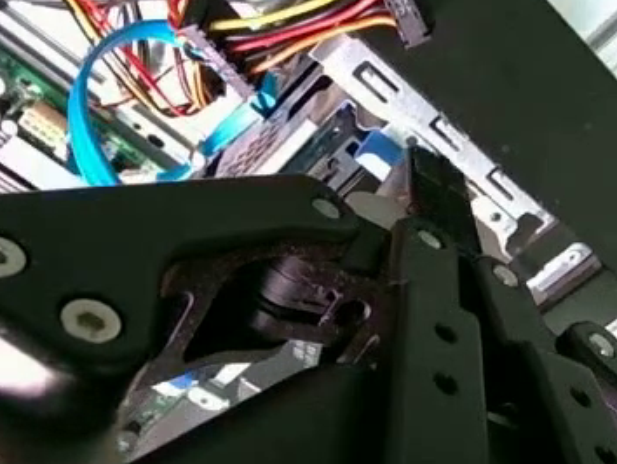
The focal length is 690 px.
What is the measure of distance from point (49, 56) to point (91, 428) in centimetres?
30.9

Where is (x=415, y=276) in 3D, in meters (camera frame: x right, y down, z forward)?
(0.017, 0.007, 0.107)

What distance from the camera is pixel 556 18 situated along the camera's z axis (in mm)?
157

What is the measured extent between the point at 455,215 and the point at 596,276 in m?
0.076

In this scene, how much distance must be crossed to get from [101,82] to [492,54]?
239 mm

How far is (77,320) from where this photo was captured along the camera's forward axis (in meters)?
0.073

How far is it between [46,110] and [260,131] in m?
0.140

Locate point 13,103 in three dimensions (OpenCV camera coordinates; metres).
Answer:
(-0.143, -0.062, 0.350)

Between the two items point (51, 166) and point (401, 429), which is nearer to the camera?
point (401, 429)

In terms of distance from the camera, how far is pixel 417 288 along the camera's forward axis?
0.325 feet

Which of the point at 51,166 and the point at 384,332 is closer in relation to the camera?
the point at 384,332

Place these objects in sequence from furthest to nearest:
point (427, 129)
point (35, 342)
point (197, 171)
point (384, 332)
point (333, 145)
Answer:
point (197, 171), point (333, 145), point (427, 129), point (384, 332), point (35, 342)

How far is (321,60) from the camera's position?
17.2cm

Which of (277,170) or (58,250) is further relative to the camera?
(277,170)

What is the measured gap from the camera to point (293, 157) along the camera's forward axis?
0.688ft

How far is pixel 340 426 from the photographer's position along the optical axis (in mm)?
81

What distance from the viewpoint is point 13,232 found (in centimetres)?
8.0

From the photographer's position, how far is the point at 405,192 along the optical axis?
149mm

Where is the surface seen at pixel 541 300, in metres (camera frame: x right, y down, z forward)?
(0.072, 0.021, 0.206)

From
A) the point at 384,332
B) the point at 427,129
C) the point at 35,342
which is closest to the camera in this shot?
the point at 35,342

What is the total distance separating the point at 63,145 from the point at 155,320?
301 millimetres

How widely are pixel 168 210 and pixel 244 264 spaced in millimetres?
19

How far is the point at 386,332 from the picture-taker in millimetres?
93
